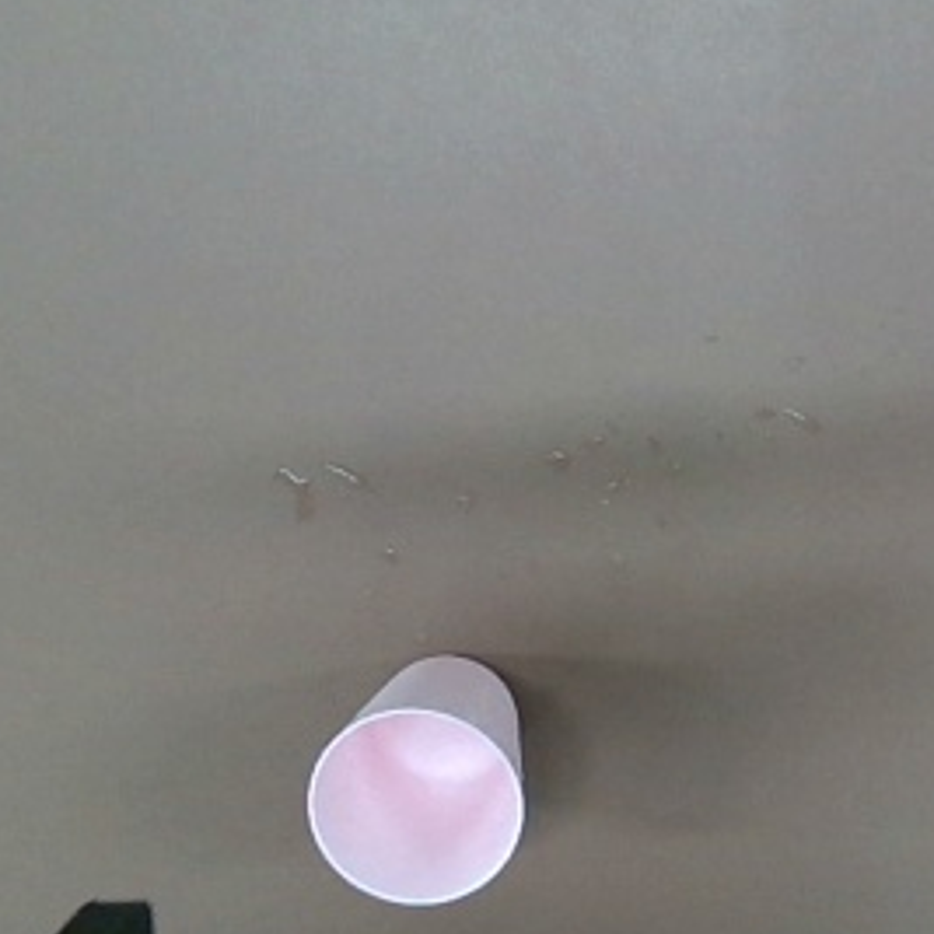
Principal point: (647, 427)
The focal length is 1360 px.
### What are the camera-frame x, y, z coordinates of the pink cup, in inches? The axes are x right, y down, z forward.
(-3.7, 5.7, 21.3)

